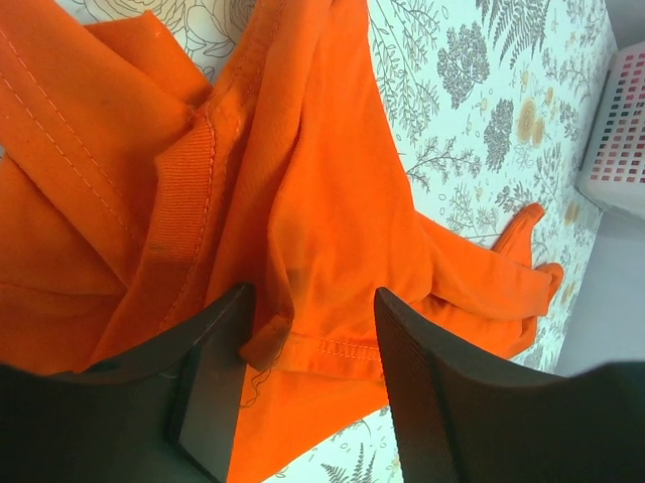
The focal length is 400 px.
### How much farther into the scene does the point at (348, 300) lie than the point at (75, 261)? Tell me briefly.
About 6.7 cm further away.

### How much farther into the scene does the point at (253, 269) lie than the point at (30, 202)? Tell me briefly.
About 3.4 cm further away.

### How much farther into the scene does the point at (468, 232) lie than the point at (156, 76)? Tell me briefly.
About 21.8 cm further away.

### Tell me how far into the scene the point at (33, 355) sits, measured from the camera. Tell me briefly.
It's 11.6 cm away.

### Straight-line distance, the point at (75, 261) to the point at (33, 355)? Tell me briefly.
I get 3.0 cm.

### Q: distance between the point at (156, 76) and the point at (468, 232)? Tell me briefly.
28.5 cm

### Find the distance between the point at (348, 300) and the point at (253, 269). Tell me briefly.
Somewhere around 6.0 cm.

